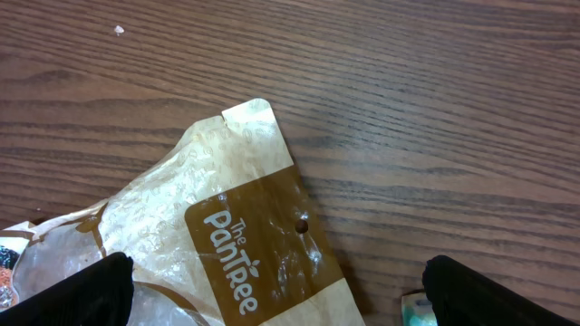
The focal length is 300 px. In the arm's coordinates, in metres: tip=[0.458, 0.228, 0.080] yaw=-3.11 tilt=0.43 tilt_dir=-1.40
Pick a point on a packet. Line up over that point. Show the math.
Packet: at (210, 221)
Where the gripper would land: (295, 225)
Error right in the image ≈ -0.044 m
Error up in the image ≈ 0.003 m
Image right, in the arm's axes = (cos(yaw), sin(yaw)) = (cos(-3.11), sin(-3.11)) = (-1.000, -0.032)
Image up, in the arm's axes = (-sin(yaw), cos(yaw)) = (0.032, -1.000)
Move = error right × image right + error up × image up = -0.044 × (-1.000, -0.032) + 0.003 × (0.032, -1.000) = (0.044, -0.002) m
New position = tip + move = (0.458, 0.228) + (0.044, -0.002) = (0.502, 0.226) m
Distance to move = √(0.044² + (-0.002)²) = 0.044 m
Lined up to begin with (within 0.02 m)? 0.044 ≥ 0.02, so no
